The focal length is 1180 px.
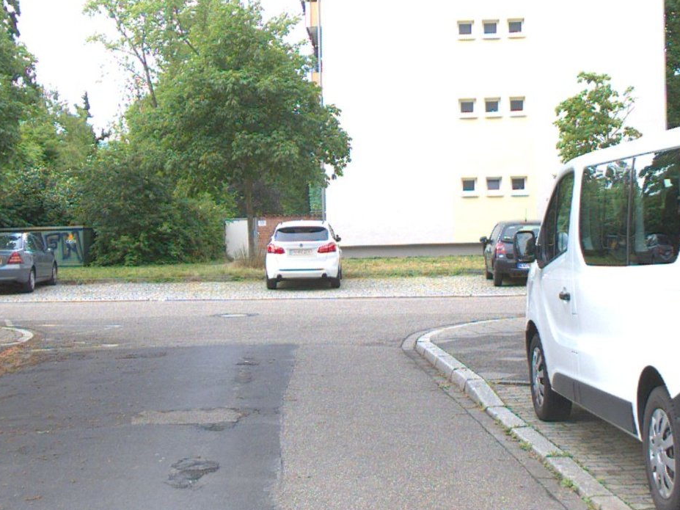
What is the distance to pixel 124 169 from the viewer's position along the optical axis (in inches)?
1575

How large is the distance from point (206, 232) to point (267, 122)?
10.2 meters

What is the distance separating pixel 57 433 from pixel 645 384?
192 inches

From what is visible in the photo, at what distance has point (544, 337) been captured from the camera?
902 centimetres

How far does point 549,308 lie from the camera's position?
8.84 metres

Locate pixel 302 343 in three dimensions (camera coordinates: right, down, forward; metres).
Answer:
(-0.49, 1.10, 15.49)

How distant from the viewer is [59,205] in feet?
143

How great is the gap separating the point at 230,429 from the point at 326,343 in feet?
20.7

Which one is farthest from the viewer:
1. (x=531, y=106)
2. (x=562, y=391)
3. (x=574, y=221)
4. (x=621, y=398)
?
(x=531, y=106)

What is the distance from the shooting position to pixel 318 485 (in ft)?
23.8

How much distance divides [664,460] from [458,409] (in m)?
3.93

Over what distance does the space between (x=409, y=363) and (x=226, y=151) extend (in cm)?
1978

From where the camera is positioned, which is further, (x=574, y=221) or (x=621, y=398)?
(x=574, y=221)

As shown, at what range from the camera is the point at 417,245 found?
44.0 meters

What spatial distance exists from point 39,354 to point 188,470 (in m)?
8.41

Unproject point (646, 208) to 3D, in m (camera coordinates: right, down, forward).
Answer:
(1.70, -0.25, 6.64)

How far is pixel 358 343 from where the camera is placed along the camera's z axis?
15558 millimetres

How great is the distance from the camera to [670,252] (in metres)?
6.12

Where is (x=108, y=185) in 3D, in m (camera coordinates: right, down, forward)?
(-7.97, -2.28, 40.56)

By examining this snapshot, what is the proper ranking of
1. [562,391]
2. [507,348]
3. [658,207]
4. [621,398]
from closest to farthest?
[658,207] < [621,398] < [562,391] < [507,348]

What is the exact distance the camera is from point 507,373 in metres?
11.5

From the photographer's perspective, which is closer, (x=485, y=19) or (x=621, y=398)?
(x=621, y=398)

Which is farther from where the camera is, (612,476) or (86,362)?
(86,362)
